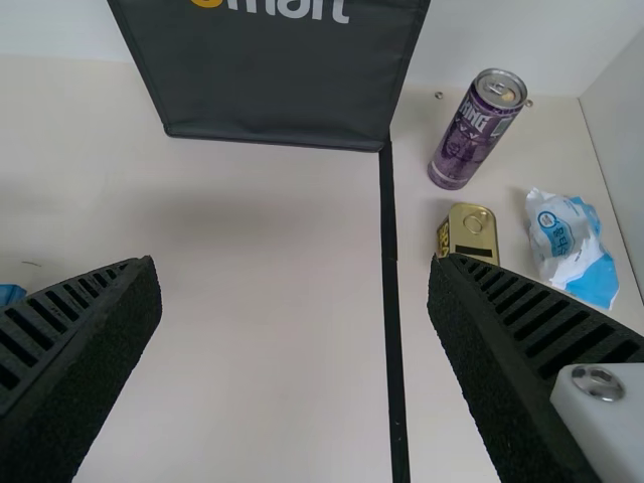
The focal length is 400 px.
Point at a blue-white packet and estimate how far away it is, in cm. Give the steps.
Position in the image: (574, 261)
Edges: (535, 257), (599, 241)
Size in the image = sqrt((599 - 535)^2 + (257 - 241)^2) = 66 px
Physical size ≈ 7.3 cm
Distance from the camera = focal length * physical size / size in the image = 400 * 7.3 / 66 = 44.2 cm
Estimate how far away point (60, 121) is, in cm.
52.4
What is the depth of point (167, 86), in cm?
45.2
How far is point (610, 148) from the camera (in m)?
0.55
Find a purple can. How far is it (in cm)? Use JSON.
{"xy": [495, 98], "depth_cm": 39.2}
